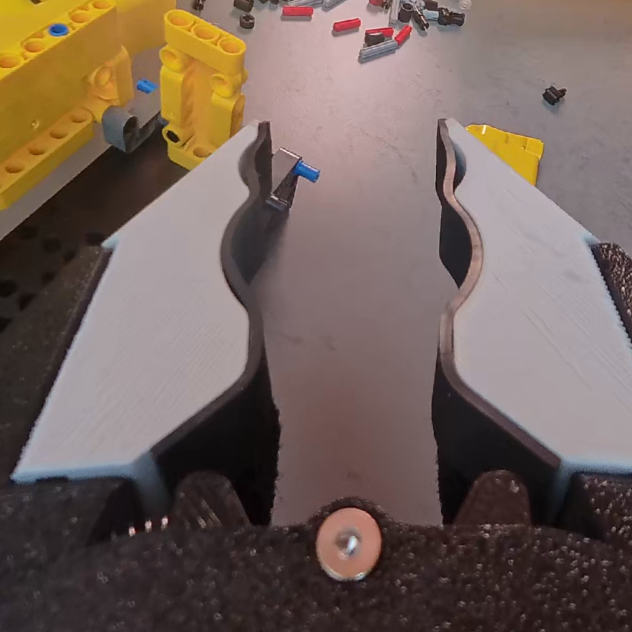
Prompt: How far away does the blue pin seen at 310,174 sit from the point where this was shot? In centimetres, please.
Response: Somewhere near 19.0 cm.

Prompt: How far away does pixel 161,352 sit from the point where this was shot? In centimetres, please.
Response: Somewhere near 8.0 cm.

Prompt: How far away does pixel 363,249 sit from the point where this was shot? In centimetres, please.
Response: Somewhere near 21.6 cm.

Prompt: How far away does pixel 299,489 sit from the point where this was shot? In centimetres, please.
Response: Somewhere near 17.8 cm.

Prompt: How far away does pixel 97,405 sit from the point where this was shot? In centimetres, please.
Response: Somewhere near 7.5 cm.

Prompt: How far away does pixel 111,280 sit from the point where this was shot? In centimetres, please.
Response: Somewhere near 9.1 cm.

